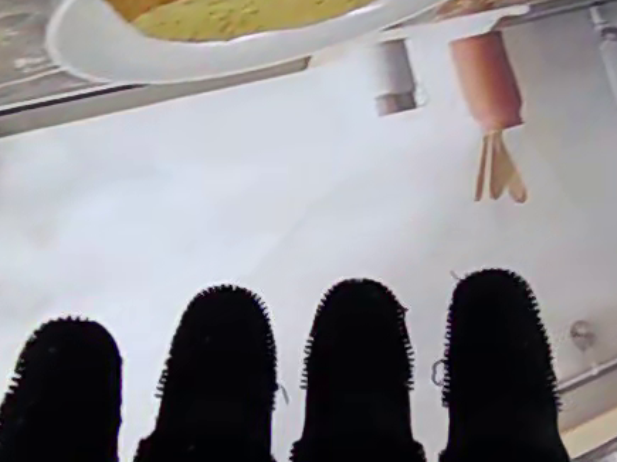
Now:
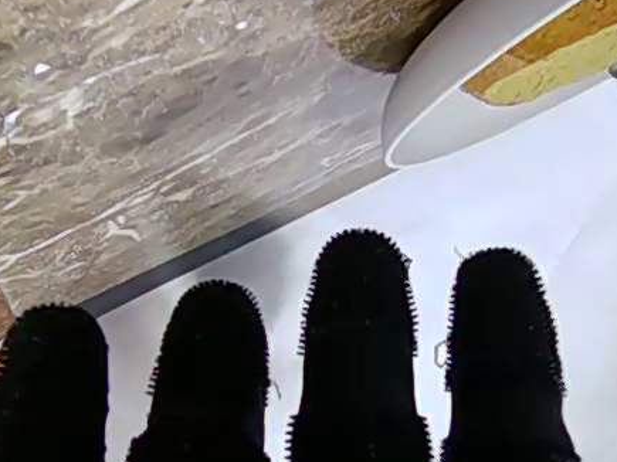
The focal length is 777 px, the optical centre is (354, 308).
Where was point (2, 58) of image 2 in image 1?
out of view
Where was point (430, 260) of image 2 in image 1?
[150, 209]
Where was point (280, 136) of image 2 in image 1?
out of view
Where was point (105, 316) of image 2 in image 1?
out of view
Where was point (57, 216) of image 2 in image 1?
out of view
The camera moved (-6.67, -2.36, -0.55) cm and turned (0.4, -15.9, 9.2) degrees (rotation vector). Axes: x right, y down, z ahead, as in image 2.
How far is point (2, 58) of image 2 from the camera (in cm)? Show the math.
Match in image 1: out of view, so can't triangulate
Depth by eye ≈ 19.9 cm
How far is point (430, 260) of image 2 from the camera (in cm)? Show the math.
Match in image 1: (150, 209)
Lens distortion: small
With the camera's turn undone = (150, 209) rotated by (-0.4, 15.9, -9.2) degrees = (357, 234)
Shift in x = 357 − 430 = -73 px
Pixels from centre = 357 − 354 = 3 px
Depth = (focal length × move right − pixels from centre × move ahead) ÷ shift = (777 × (-6.67) − 3 × (-0.55)) ÷ (-73) = (-5182.59 − (-1.65)) ÷ (-73) = -5180.94 ÷ (-73) = 71.0 cm
